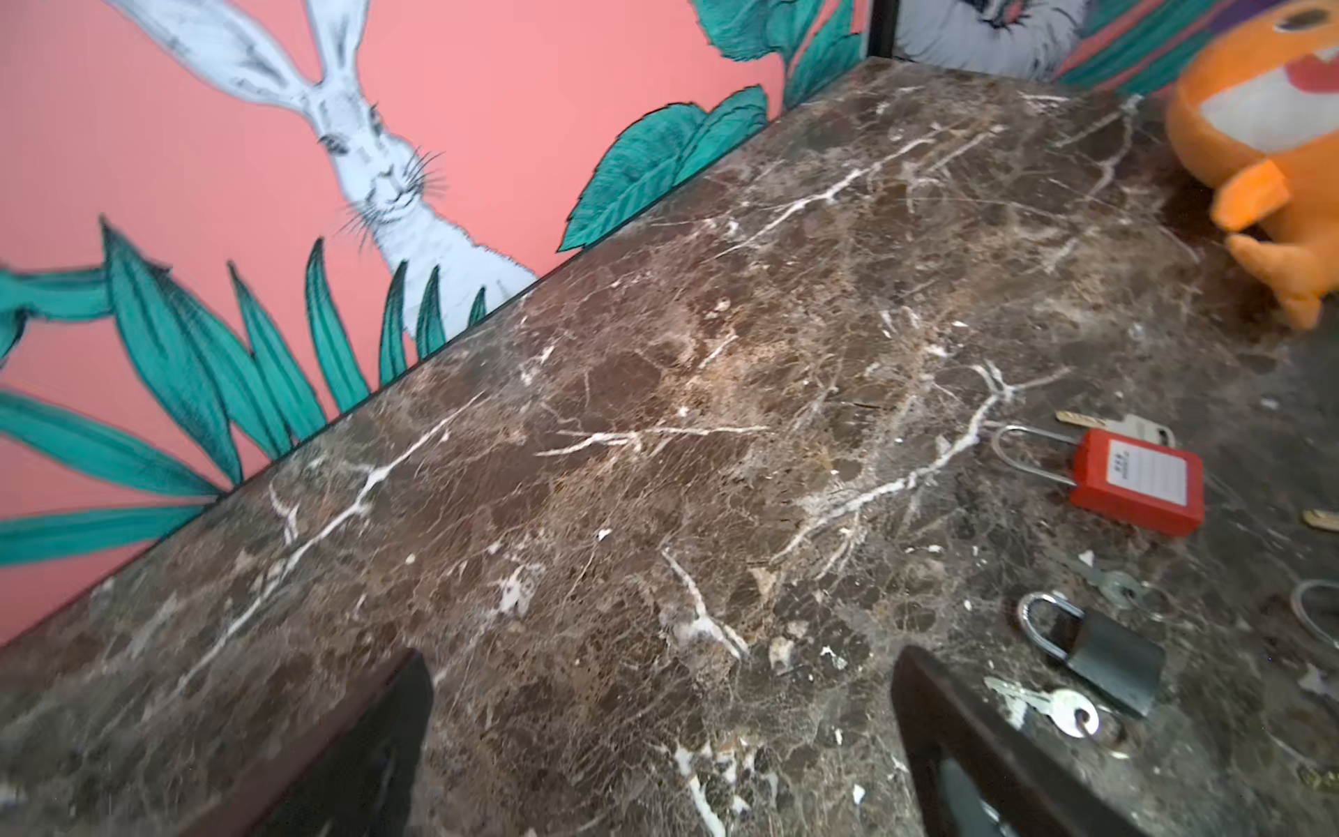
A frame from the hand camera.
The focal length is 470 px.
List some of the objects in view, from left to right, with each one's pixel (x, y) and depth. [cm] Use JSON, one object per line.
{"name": "silver key", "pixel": [1062, 706], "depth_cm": 20.7}
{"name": "silver key", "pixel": [1121, 589], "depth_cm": 22.8}
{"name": "black padlock", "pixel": [1124, 665], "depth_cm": 20.3}
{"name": "silver key", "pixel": [1132, 425], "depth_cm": 27.2}
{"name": "red padlock", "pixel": [1137, 482], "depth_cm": 23.7}

